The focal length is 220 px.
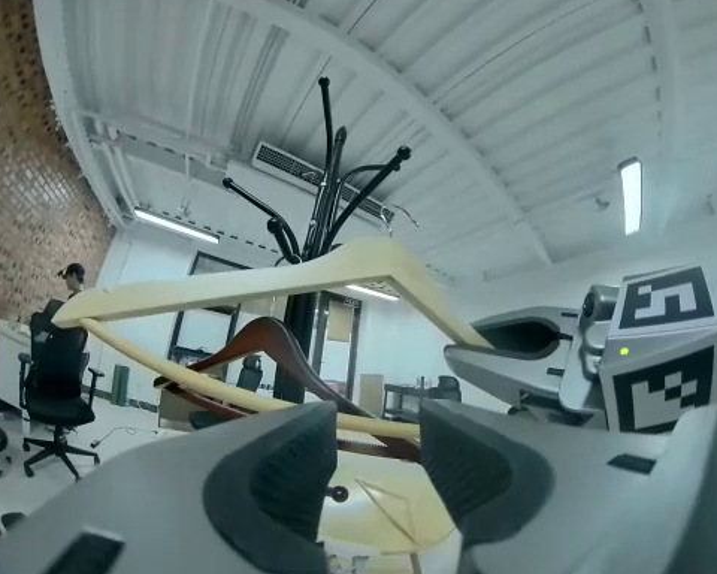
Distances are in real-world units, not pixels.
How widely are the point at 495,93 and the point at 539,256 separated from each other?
323.6cm

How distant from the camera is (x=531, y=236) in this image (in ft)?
9.930

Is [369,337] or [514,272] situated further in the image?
[369,337]

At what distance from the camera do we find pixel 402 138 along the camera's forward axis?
7.159 ft

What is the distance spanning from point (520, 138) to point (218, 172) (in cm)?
391.6

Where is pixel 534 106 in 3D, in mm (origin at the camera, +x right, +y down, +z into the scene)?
(1614, -1725, 1436)

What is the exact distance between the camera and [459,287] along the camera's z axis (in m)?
5.614

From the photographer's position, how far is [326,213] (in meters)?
0.569

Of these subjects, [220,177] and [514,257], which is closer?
[220,177]

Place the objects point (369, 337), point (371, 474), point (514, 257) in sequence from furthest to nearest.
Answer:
point (369, 337) → point (514, 257) → point (371, 474)

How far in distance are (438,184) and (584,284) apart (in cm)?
343.8

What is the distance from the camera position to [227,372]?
4.756m

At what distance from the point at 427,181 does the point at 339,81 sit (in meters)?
1.600

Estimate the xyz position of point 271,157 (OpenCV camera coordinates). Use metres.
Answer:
(-0.946, -1.360, 2.177)

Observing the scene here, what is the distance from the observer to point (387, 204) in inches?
128.90

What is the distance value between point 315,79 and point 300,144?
83.0 cm

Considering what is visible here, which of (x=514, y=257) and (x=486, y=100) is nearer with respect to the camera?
(x=486, y=100)

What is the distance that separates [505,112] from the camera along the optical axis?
5.254 feet

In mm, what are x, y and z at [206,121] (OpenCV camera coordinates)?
(-1828, -1920, 2098)

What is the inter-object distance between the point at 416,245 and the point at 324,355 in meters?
3.981

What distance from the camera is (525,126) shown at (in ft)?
5.439

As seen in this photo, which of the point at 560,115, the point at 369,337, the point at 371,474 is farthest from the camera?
the point at 369,337

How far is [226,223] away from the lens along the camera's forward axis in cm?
437.3
